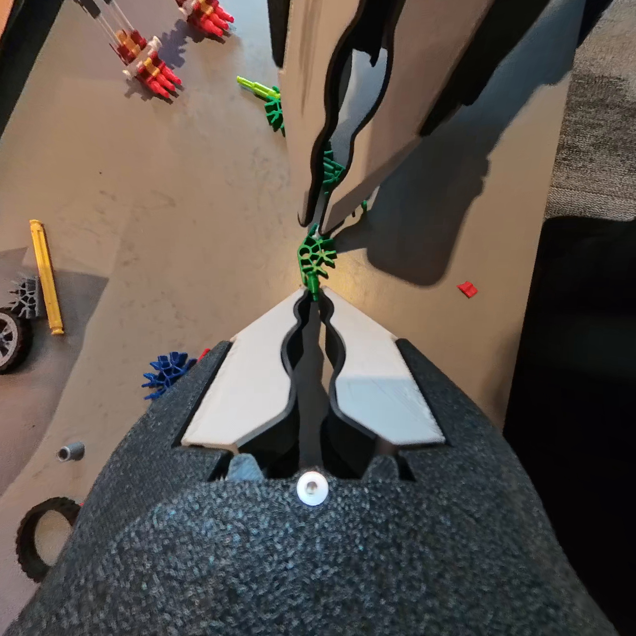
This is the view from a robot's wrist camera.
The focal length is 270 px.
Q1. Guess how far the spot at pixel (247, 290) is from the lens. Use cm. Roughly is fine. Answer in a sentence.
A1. The spot at pixel (247, 290) sits 17 cm from the camera.

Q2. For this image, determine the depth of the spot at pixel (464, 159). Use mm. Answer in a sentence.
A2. The spot at pixel (464, 159) lies at roughly 164 mm from the camera.

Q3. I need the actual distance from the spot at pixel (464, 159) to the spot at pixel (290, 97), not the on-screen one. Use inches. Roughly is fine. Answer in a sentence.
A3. The straight-line distance between the spot at pixel (464, 159) and the spot at pixel (290, 97) is 5 in.

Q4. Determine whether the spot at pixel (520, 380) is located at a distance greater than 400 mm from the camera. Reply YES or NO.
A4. NO

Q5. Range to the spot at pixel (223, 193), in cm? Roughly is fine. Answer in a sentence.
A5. The spot at pixel (223, 193) sits 18 cm from the camera.

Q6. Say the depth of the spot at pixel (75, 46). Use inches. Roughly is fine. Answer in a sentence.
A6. The camera is separated from the spot at pixel (75, 46) by 8 in.

